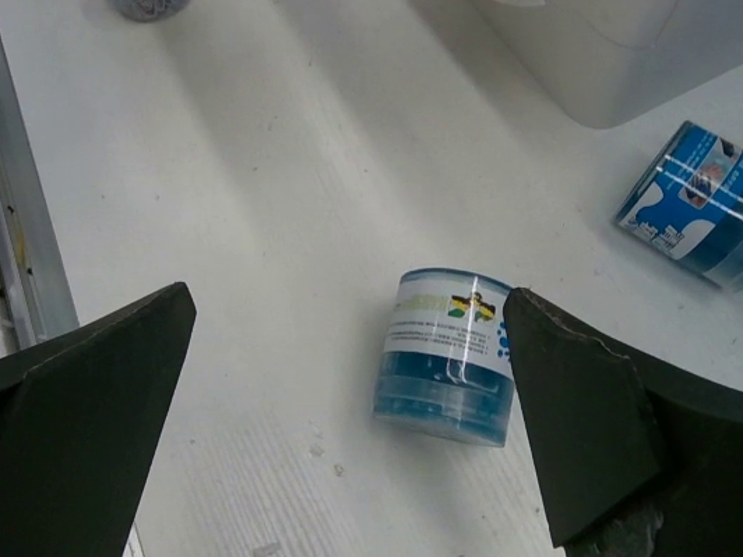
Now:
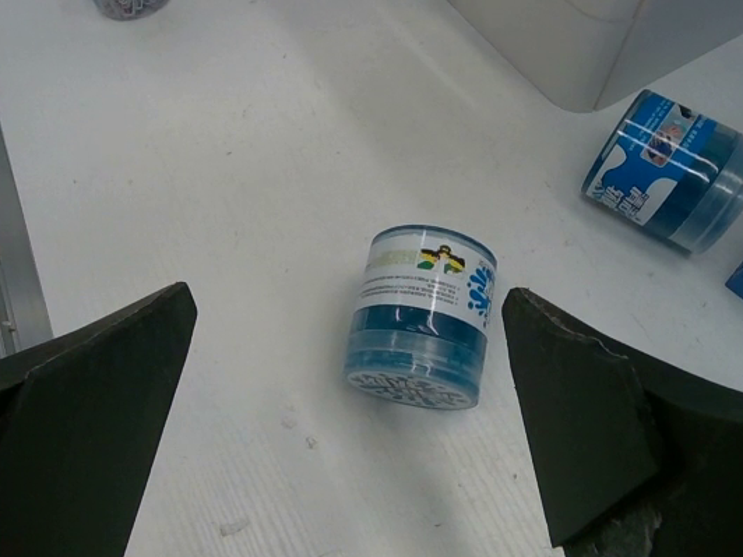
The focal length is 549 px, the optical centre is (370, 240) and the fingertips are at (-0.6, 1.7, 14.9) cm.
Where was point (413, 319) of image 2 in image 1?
[443, 369]
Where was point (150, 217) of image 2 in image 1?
[177, 234]
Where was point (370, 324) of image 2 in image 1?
[400, 370]
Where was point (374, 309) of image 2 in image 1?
[404, 355]
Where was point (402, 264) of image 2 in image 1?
[433, 310]
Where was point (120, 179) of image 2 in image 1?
[147, 194]
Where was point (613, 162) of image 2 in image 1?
[649, 200]
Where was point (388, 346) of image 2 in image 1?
[419, 396]
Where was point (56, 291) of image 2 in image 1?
[87, 303]
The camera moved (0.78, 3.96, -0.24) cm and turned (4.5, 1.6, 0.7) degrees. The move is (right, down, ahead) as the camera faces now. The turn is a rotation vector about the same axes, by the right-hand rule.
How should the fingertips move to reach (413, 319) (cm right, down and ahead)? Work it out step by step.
Same point in image 1: (443, 369)
Lens distortion: small
With the camera's turn undone = (443, 369) rotated by (-4.5, -1.6, -0.7) degrees = (431, 414)
Shift in y = 414 − 319 = 95 px
Pixels from centre = 414 − 240 = 174 px
Depth = (focal length × move down − pixels from centre × move ahead) / shift = (549 × 3.96 − 174 × (-0.24)) / 95 = (2174.04 − (-41.76)) / 95 = 2215.8 / 95 = 23.3 cm
Right of the camera = (x − centre x) × depth / focal length = (413 − 370) × 23.3 / 549 = 1.8 cm
Down from the camera = (y − centre y) × depth / focal length = (319 − 240) × 23.3 / 549 = 3.4 cm
Offset = (right, down, depth) − fingertips = (1.8, 3.4, 23.3) − (-0.6, 1.7, 14.9) = (2.4, 1.7, 8.4) cm
Between the fingers? no
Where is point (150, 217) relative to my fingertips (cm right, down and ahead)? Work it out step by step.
Same point in image 1: (177, 234)
Lens distortion: small
With the camera's turn undone = (177, 234) rotated by (-4.5, -1.6, -0.7) degrees = (159, 280)
Shift in y = 280 − 217 = 63 px
Pixels from centre = 280 − 240 = 40 px
Depth = (focal length × move down − pixels from centre × move ahead) / shift = (549 × 3.96 − 40 × (-0.24)) / 63 = (2174.04 − (-9.6)) / 63 = 2183.64 / 63 = 34.7 cm
Right of the camera = (x − centre x) × depth / focal length = (150 − 370) × 34.7 / 549 = -13.9 cm
Down from the camera = (y − centre y) × depth / focal length = (217 − 240) × 34.7 / 549 = -1.5 cm
Offset = (right, down, depth) − fingertips = (-13.9, -1.5, 34.7) − (-0.6, 1.7, 14.9) = (-13.3, -3.2, 19.8) cm
Between the fingers? no
